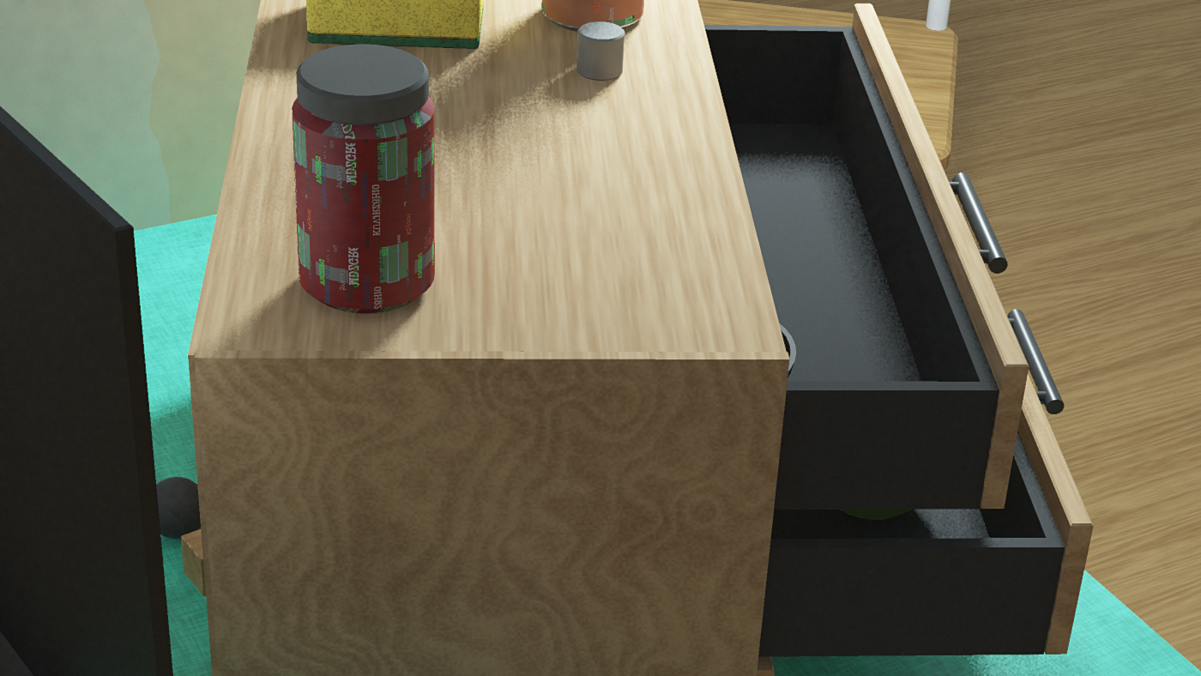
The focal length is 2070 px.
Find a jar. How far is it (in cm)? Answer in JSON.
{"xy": [365, 178], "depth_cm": 96.8}
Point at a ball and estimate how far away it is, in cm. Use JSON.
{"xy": [178, 507], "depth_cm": 131.6}
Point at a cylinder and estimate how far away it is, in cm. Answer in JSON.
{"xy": [600, 51], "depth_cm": 124.3}
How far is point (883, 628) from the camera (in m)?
1.10
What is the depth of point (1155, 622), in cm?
243.3
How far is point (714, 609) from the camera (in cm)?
107.1
